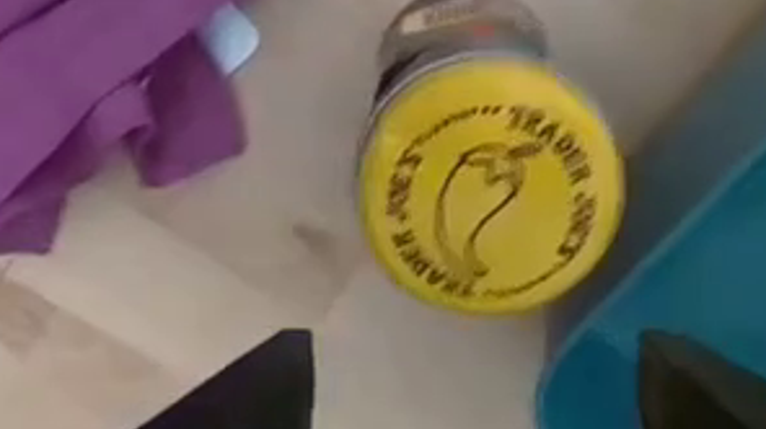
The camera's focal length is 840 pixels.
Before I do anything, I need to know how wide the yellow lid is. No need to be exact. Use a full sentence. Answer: The estimated width of the yellow lid is 0.05 metres.
